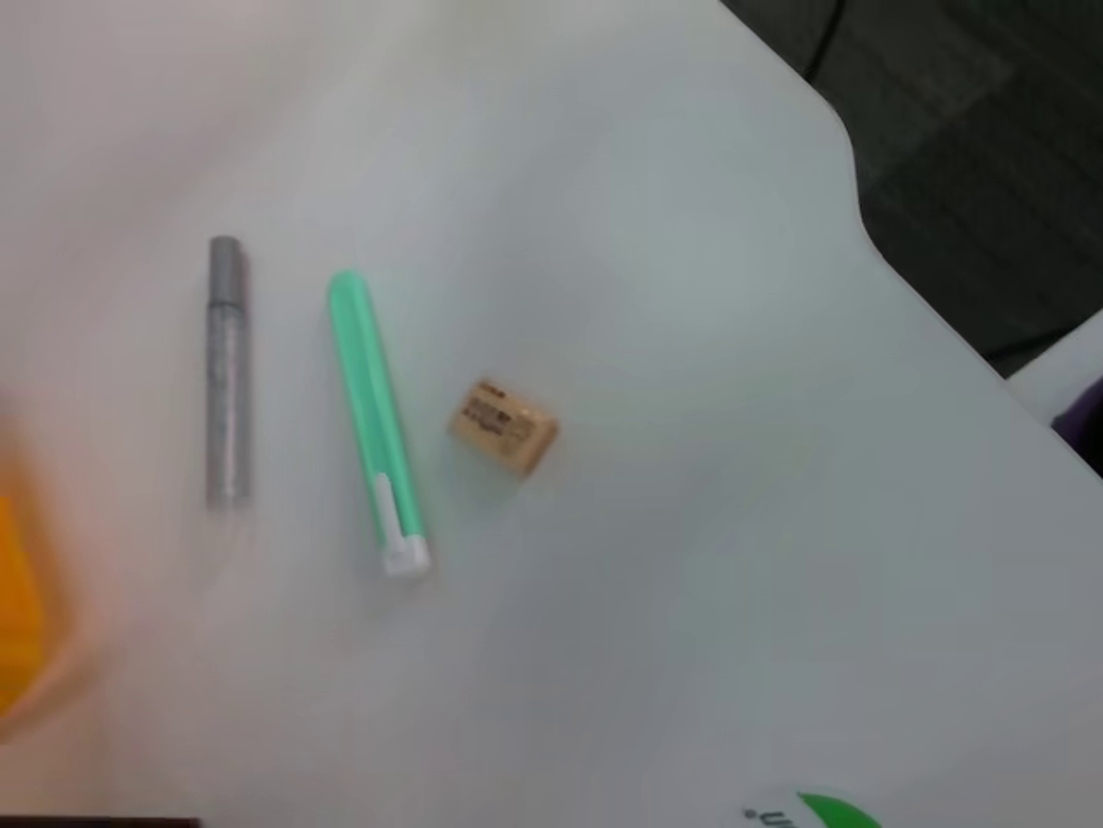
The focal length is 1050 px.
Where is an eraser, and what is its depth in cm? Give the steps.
Pixel: (510, 430)
Endpoints: (486, 455), (521, 399)
Span in pixels = √((521 − 486)² + (455 − 399)²) = 66 px
Real span ≈ 2.2 cm
Distance = focal length × real span / span in pixels = 1050 × 2.2 / 66 = 35.0 cm
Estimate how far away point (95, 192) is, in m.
0.483
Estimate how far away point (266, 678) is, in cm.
36.9
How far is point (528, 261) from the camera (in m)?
0.393
